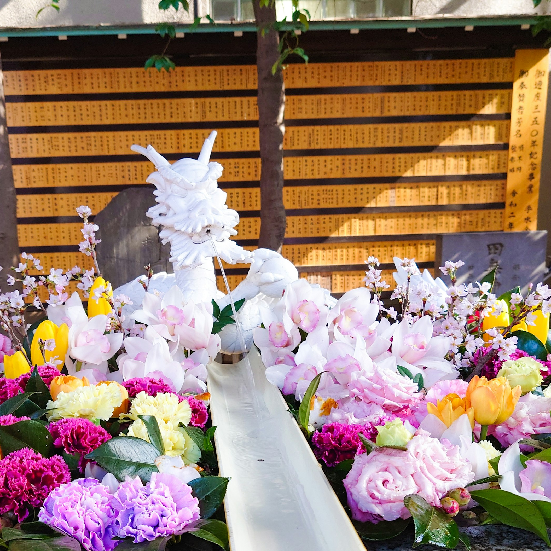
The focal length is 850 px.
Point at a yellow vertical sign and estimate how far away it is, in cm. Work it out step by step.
Pixel: (526, 138)
Edges: (518, 230), (532, 49)
Apparent span = √((532 − 518)² + (230 − 49)²) = 182 px
Actual span ≈ 73.4 cm
Distance = focal length × actual span ÷ apparent span = 850 × 73.4 ÷ 182 = 342.8 cm
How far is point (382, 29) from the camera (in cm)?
322.1
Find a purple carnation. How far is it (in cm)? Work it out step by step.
Pixel: (153, 508)
Edges: (115, 519), (196, 499)
Apparent span = √((196 − 115)² + (519 − 499)²) = 83 px
Actual span ≈ 6.1 cm
Distance = focal length × actual span ÷ apparent span = 850 × 6.1 ÷ 83 = 62.5 cm
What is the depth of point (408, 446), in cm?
64.6
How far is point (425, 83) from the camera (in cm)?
339.4
